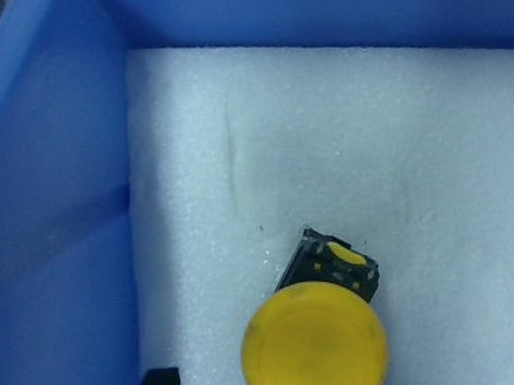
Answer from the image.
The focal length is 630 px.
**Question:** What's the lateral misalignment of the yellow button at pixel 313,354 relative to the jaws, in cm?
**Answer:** 1.4 cm to the left

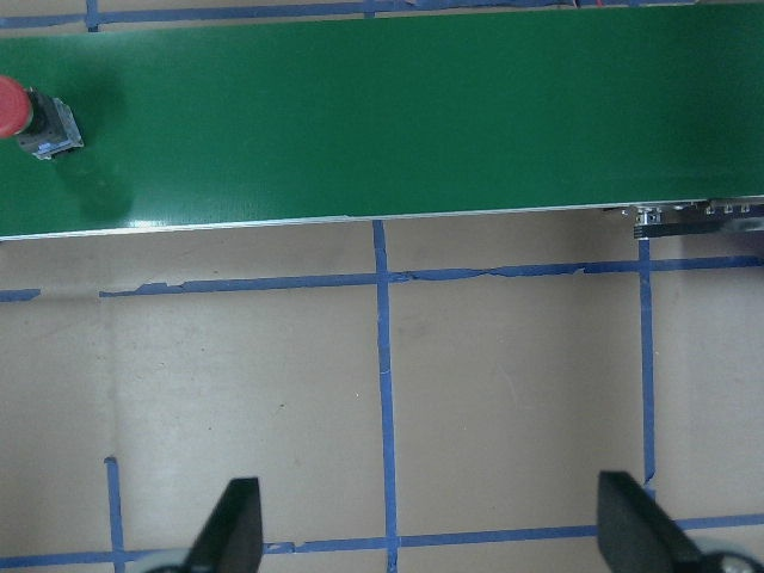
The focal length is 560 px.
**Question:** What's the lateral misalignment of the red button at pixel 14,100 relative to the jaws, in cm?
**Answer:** 25.0 cm to the left

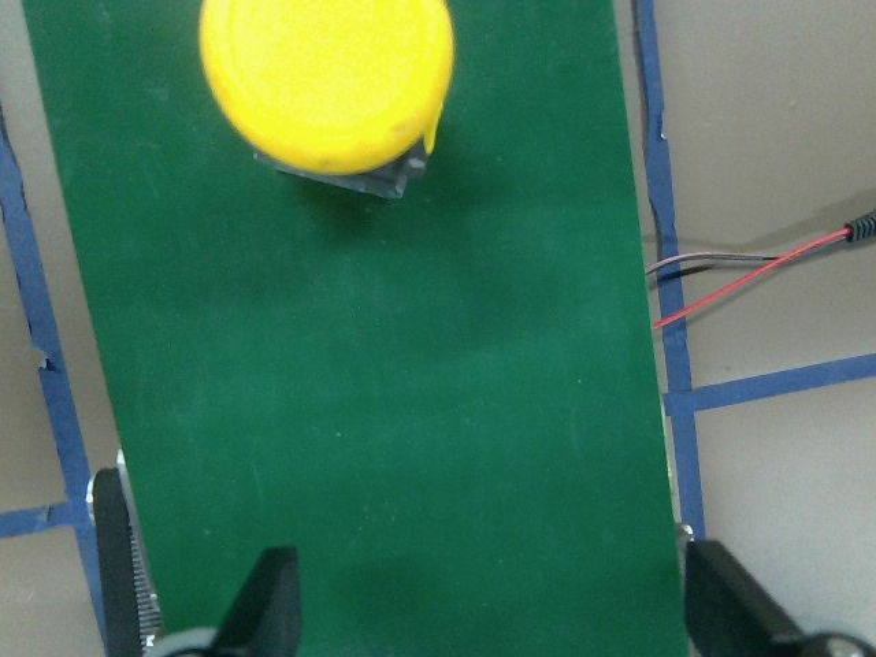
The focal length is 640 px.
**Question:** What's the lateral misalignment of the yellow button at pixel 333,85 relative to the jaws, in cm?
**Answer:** 3.0 cm to the left

